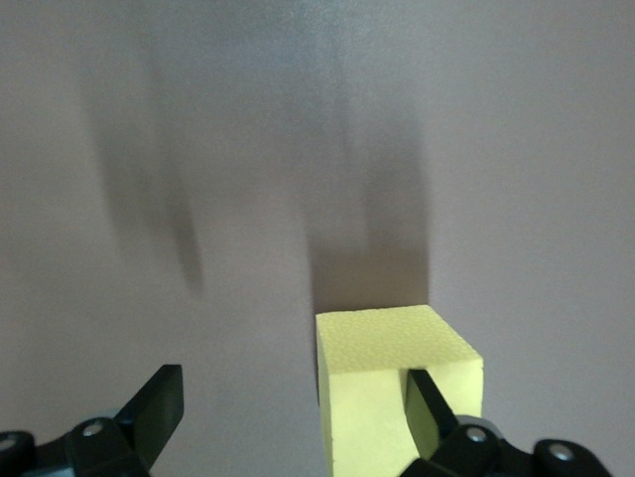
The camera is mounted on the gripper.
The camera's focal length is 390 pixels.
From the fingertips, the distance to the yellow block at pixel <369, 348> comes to 3.6 cm.
